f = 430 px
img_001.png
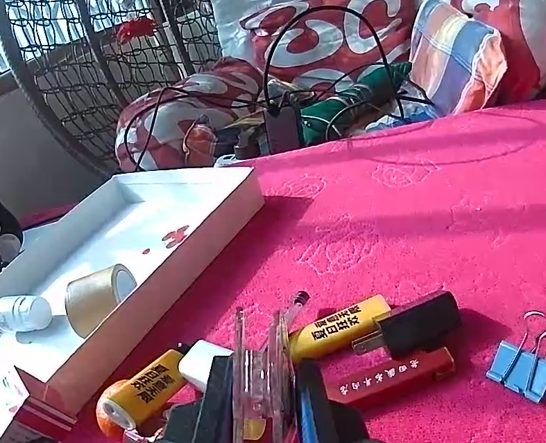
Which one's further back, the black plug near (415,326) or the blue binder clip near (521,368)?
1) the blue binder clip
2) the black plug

2

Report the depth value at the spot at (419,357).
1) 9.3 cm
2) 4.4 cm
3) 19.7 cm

3

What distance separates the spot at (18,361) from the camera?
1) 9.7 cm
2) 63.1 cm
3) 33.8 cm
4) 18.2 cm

3

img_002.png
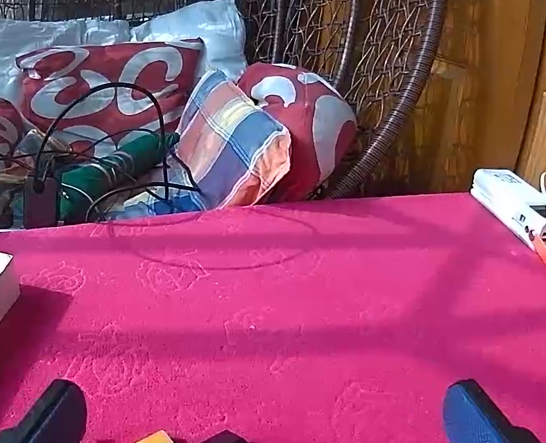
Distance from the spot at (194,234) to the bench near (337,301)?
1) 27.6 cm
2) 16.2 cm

2

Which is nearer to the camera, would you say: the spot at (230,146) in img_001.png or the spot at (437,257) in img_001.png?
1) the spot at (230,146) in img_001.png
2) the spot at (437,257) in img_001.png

2

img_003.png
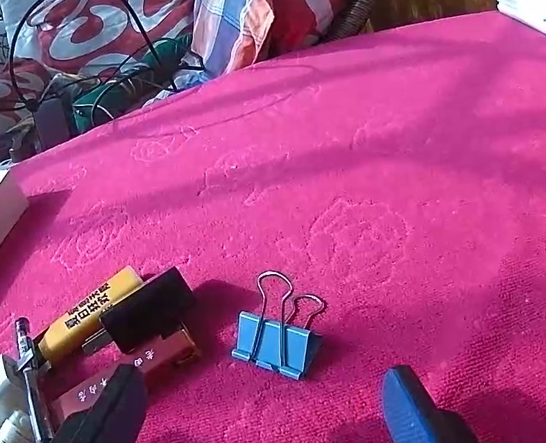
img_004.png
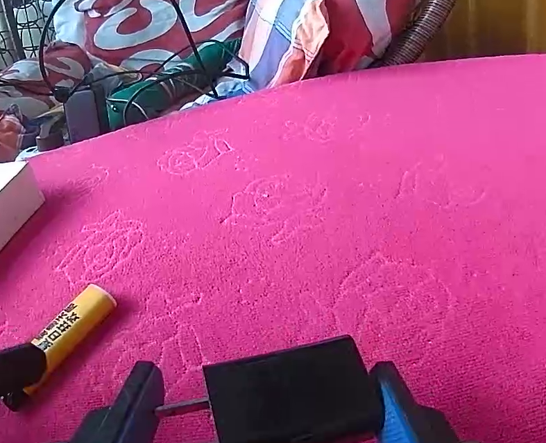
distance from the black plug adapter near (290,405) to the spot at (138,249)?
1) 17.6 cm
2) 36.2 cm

1

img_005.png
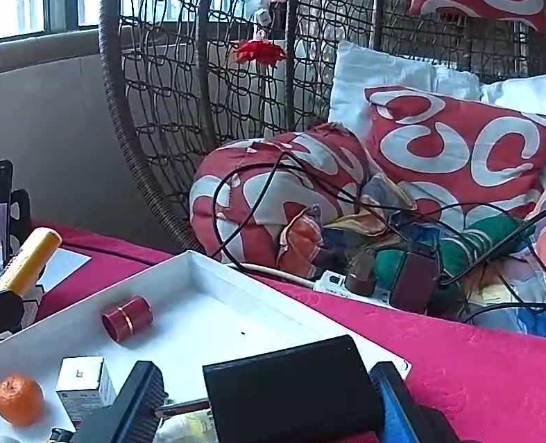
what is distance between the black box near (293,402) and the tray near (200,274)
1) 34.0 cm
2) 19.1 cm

1

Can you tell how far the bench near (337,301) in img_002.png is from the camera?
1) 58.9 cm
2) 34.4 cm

2

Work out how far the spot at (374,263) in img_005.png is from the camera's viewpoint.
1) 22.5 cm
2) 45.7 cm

2

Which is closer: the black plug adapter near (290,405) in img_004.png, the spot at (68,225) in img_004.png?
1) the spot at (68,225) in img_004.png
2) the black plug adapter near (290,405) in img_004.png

2

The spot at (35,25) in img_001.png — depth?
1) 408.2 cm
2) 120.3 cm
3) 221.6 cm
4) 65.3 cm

4

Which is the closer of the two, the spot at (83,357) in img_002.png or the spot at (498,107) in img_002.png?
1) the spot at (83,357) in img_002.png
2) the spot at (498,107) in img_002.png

1

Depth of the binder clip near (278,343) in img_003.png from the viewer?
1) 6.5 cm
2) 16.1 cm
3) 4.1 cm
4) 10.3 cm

2

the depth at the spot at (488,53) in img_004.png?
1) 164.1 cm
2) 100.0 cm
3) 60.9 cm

3

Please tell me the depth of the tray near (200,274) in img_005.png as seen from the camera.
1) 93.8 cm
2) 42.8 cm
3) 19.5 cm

2

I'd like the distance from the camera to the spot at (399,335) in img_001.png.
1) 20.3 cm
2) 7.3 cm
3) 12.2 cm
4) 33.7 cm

1

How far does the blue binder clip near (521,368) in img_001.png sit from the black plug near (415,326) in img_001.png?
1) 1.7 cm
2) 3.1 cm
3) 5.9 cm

3

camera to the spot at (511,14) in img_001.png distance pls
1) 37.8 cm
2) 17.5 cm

1

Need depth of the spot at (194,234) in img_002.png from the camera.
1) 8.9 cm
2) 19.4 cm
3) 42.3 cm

3

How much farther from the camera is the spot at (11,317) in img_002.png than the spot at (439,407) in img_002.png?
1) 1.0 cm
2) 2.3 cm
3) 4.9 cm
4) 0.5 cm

3

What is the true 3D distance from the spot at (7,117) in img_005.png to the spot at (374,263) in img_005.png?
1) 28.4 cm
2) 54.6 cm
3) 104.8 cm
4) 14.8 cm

2

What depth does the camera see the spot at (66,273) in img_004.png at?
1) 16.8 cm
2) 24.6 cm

2

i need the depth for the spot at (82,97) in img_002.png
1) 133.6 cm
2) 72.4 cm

2

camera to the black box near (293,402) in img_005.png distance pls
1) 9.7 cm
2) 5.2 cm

1

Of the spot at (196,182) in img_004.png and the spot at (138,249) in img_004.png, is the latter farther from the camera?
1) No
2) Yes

1

